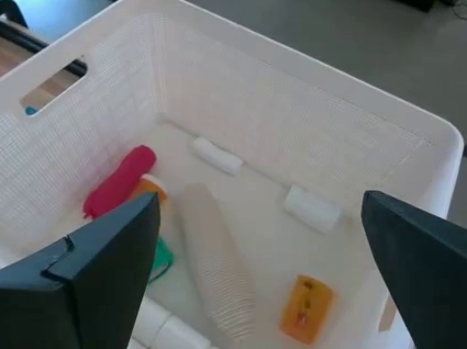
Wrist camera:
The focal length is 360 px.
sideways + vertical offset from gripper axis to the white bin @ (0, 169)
Move 23.8cm to the left and 8.0cm down.
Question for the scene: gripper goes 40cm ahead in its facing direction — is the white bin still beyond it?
no
